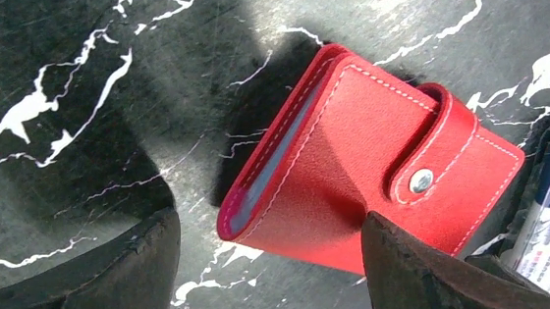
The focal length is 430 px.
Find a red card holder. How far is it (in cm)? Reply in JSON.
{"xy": [376, 144], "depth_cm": 13.6}
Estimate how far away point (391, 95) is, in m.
0.128
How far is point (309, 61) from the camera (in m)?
0.136
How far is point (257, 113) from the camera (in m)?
0.139
